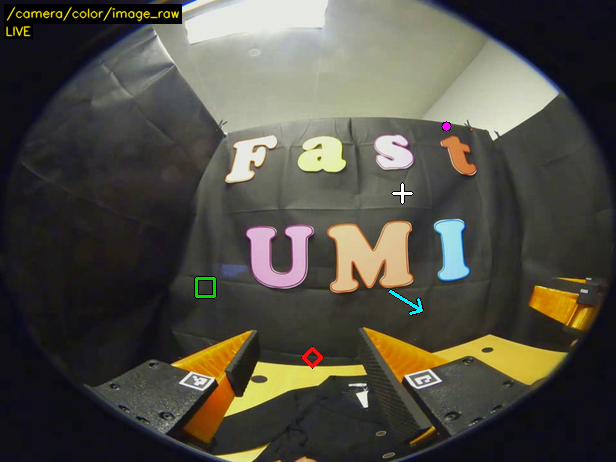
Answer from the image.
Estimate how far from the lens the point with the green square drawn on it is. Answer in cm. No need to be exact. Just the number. 83
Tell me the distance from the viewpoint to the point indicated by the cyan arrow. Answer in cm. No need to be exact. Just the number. 66
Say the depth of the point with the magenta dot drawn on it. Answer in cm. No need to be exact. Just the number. 77
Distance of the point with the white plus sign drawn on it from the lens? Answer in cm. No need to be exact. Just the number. 76
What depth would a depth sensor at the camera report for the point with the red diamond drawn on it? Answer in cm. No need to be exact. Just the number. 70
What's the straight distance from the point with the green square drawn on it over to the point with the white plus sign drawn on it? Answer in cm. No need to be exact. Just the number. 99
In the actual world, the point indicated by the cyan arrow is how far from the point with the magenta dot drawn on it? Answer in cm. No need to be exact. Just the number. 105
